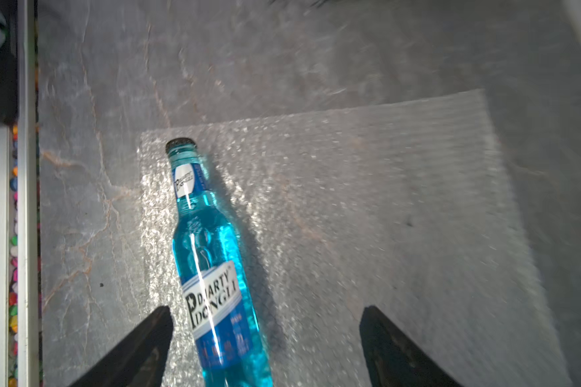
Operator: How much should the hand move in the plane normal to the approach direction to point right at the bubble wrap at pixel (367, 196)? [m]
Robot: You'd move 0.114 m right and 0.023 m down.
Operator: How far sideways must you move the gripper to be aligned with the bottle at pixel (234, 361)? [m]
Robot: 0.021 m left, roughly.
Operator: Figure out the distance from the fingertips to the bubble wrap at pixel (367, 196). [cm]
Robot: 19.6 cm.
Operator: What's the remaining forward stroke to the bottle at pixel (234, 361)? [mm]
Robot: Looks like 31 mm.
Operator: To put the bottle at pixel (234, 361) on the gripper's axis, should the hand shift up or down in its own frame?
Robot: Go down.
